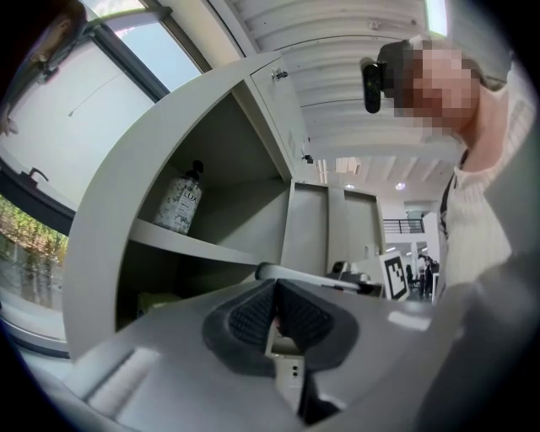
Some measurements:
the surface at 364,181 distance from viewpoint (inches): 138.5
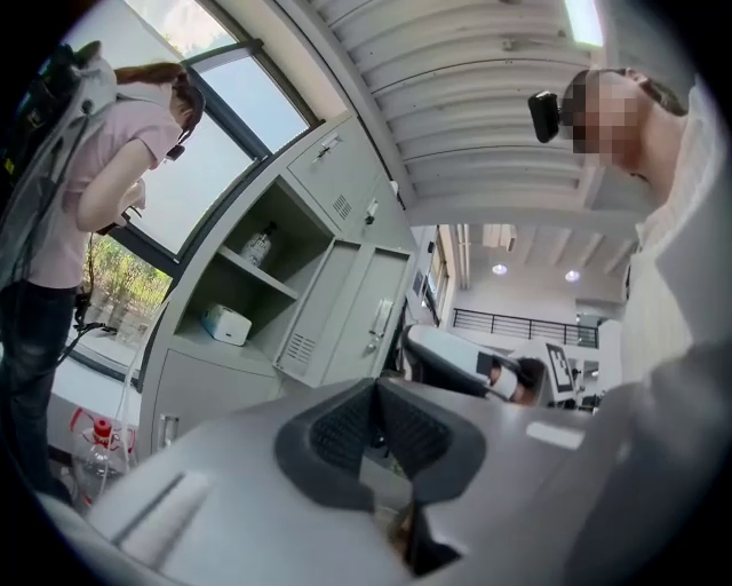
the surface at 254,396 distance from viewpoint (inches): 13.3
